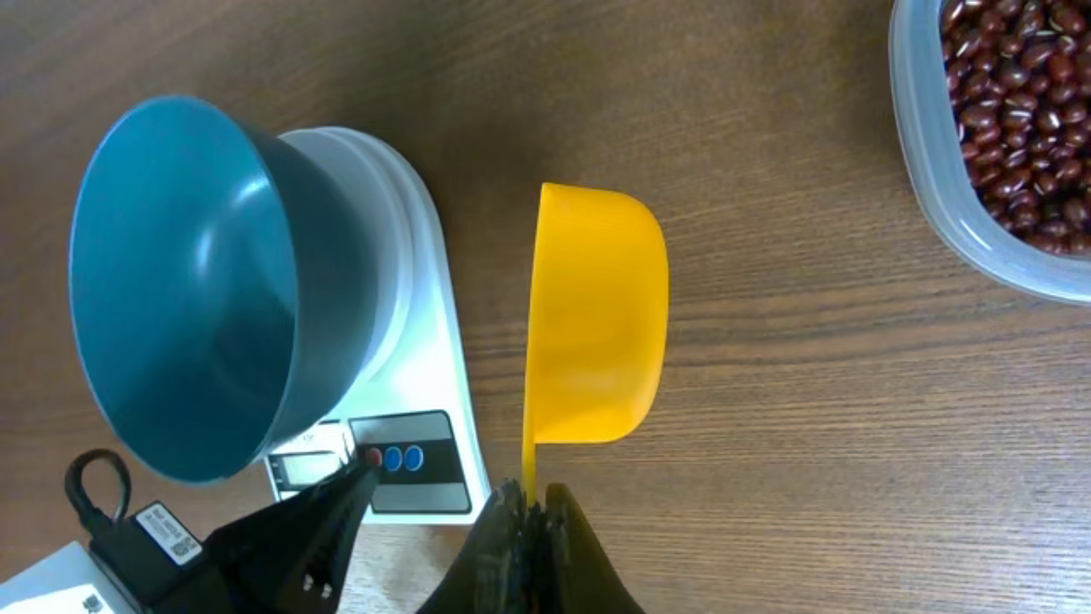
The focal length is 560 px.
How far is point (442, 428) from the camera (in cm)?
28.2
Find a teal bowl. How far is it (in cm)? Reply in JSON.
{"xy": [222, 272], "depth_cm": 31.4}
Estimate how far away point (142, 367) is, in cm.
28.7
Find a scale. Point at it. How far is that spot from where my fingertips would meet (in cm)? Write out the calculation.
Where the fingertips would meet: at (539, 509), depth ≈ 9.5 cm
Scale: at (403, 411), depth ≈ 29.1 cm
Forward = object depth − fingertip depth = 29.1 − 9.5 = 19.6 cm
Right of the fingertips ≈ -7.2 cm
Down from the fingertips ≈ 2.1 cm
Distance = √(forward² + right² + down²) = √(19.6² + (-7.2)² + 2.1²) = 21.0 cm
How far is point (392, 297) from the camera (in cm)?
26.9
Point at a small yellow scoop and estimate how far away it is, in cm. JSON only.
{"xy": [597, 341], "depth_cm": 10.1}
